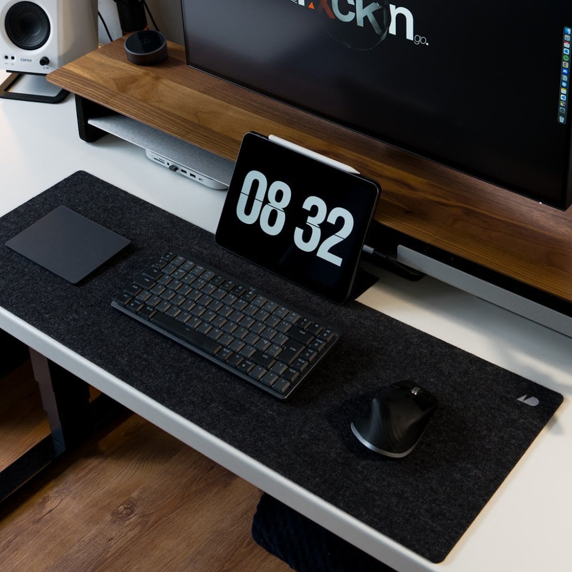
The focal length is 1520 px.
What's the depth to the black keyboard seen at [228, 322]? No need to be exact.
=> ~204 cm
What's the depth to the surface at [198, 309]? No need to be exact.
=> ~206 cm
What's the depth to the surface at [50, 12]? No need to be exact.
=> ~258 cm
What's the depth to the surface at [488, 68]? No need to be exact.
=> ~203 cm
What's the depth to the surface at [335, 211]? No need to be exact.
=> ~209 cm
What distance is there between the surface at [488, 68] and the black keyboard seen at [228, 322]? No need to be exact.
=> ~48 cm
